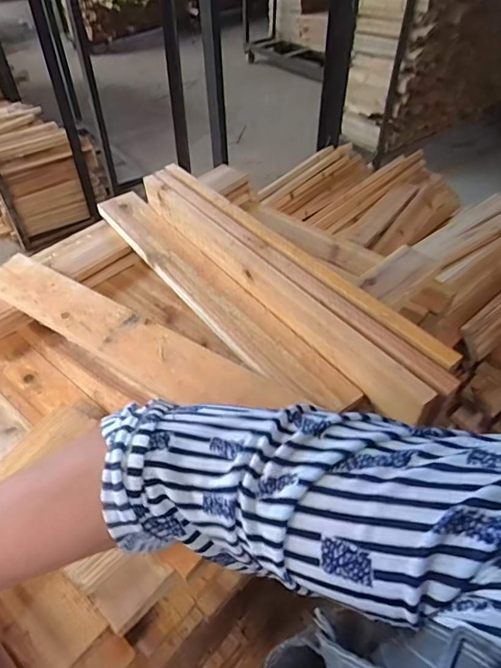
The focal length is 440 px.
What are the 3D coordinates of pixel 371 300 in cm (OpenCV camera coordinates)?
(12.6, -3.5, 46.0)

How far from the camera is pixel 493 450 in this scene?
0.188m

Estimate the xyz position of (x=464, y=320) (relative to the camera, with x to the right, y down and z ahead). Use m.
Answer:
(0.495, -0.030, 1.026)

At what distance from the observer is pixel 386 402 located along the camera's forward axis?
0.418 metres

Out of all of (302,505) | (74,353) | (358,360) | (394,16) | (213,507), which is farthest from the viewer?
(394,16)

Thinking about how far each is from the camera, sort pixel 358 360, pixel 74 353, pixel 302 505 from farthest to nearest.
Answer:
pixel 74 353 → pixel 358 360 → pixel 302 505

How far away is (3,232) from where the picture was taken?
2439 millimetres

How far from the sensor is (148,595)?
1.223ft

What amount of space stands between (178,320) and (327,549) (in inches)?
16.96

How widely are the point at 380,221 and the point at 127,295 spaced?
0.733 meters

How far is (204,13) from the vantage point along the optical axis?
946mm

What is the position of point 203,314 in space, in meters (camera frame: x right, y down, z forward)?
(-0.056, -0.023, 0.528)

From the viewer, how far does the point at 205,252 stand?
59.4cm

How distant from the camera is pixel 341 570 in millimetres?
194

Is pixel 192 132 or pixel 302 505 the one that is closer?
pixel 302 505

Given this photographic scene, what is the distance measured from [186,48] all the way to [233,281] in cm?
192.1

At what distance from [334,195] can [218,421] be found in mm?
1056

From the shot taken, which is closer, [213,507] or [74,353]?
[213,507]

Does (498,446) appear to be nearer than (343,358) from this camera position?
Yes

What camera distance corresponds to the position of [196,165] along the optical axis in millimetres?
2406

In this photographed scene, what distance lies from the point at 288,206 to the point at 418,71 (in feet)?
4.929

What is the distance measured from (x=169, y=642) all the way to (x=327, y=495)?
0.375 meters

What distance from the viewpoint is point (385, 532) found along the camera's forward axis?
0.186 meters
